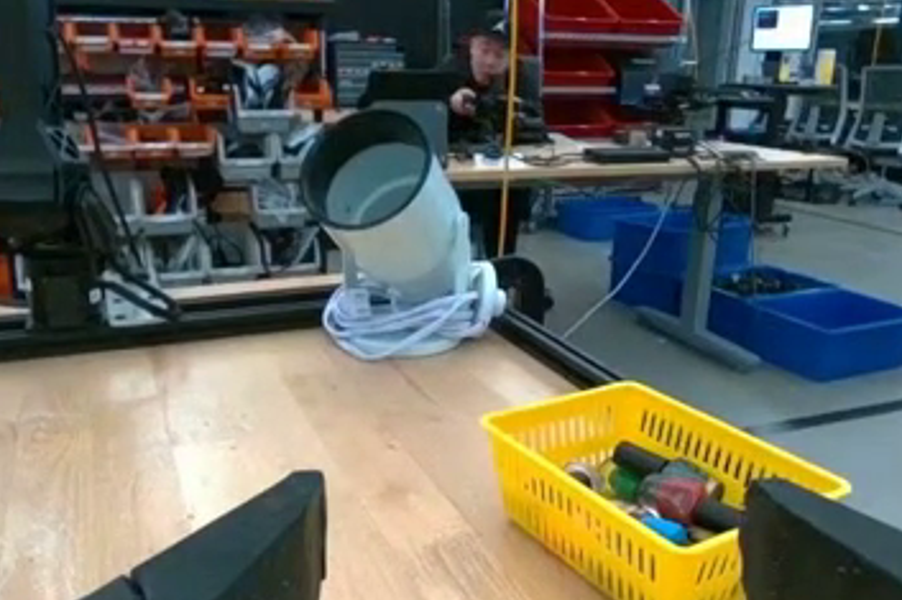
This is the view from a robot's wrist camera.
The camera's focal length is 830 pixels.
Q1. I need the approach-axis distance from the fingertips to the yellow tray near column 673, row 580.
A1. around 7.6 inches

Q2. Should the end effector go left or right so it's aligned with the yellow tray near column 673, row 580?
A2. right

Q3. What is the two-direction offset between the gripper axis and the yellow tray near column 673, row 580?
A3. 3.2 inches right, 5.8 inches down

